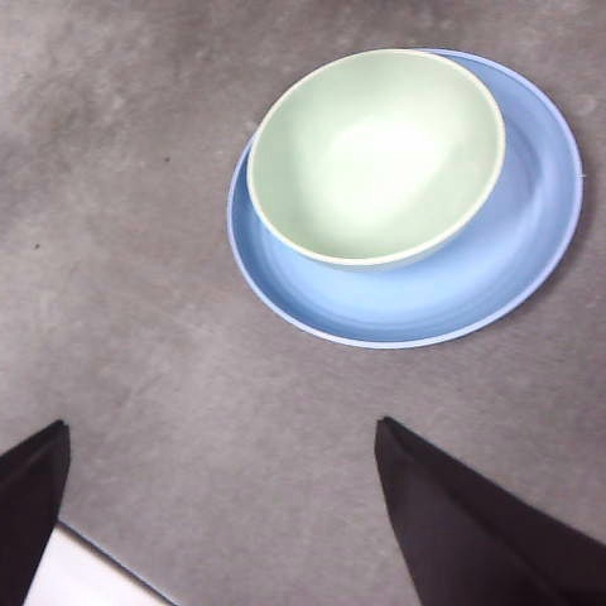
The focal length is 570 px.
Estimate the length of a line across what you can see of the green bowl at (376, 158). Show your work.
Physical span ~ 13.9 cm
Edge pixels: (250, 158), (503, 158)
Span in the image = 503 - 250 = 253 px
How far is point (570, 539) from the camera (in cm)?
7.6
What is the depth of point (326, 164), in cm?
37.9
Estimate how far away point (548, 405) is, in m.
0.296
